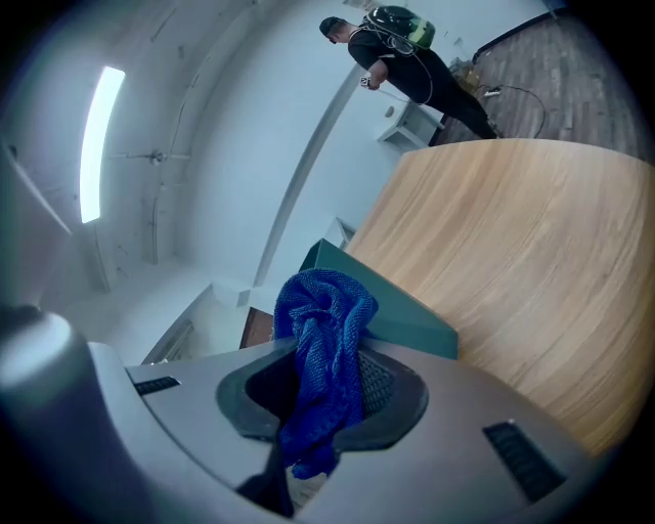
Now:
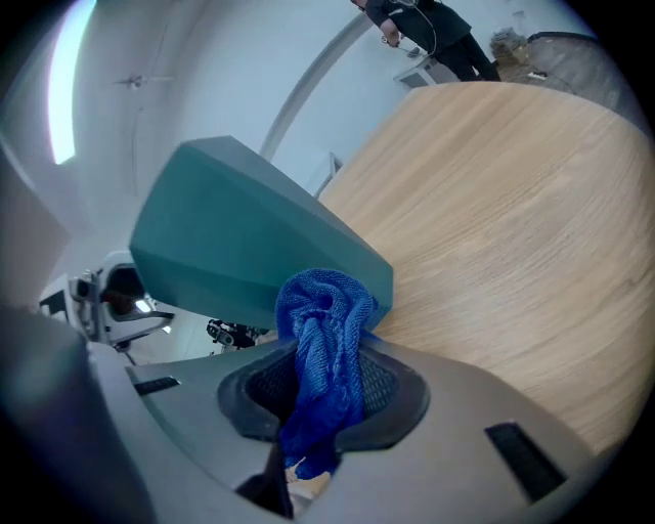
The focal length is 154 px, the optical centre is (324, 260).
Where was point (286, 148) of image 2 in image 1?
[297, 218]
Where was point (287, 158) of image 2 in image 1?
[298, 226]
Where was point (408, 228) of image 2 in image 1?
[444, 289]
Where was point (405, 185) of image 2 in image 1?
[430, 252]
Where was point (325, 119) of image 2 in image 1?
[328, 188]
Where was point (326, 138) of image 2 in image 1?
[331, 204]
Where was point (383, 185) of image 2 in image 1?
[409, 252]
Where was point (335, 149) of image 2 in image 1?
[340, 215]
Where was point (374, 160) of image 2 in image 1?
[390, 227]
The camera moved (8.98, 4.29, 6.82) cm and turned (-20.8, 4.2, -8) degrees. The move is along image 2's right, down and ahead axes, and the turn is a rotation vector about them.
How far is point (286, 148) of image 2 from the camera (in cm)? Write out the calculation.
Match in image 1: (297, 218)
Lens distortion: too large to triangulate
Depth by eye ≈ 173.2 cm
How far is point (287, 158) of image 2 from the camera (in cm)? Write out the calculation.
Match in image 1: (298, 226)
Lens distortion: too large to triangulate
Depth by eye ≈ 181.8 cm
